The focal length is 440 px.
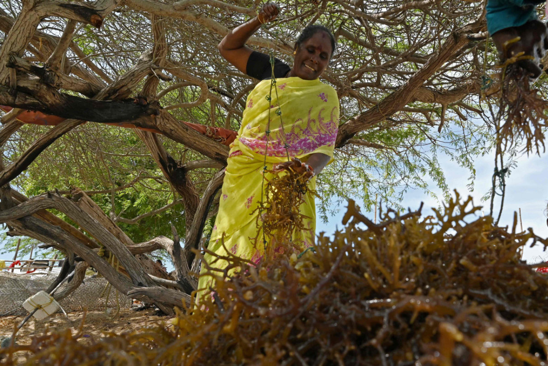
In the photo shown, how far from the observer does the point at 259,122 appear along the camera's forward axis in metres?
2.50

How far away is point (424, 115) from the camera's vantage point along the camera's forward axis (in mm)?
6402

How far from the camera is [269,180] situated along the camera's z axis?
6.57 feet

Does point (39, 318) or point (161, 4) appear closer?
point (161, 4)

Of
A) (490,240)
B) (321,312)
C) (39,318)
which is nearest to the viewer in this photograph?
(321,312)

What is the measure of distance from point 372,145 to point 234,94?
2377 mm

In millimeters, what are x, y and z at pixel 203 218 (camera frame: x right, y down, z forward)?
(-922, 466, 5789)

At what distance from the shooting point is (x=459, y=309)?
600mm

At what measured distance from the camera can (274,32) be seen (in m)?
4.91

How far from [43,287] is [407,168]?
6551mm

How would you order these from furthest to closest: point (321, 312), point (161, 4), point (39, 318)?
1. point (39, 318)
2. point (161, 4)
3. point (321, 312)

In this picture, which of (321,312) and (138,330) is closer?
(321,312)

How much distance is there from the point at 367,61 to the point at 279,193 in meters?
3.99

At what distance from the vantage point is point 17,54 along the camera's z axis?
3584 mm

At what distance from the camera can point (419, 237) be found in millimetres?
812

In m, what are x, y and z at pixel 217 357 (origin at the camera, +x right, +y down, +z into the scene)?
(-0.10, 0.30, 0.75)

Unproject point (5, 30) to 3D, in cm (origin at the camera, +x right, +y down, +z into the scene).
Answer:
(-289, -164, 473)

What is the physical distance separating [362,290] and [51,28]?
519cm

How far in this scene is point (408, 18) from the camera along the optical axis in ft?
19.6

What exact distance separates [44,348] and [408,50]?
5138 mm

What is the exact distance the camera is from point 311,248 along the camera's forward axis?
101 cm

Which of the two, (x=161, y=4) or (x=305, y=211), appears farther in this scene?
(x=161, y=4)

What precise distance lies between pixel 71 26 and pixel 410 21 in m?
3.89
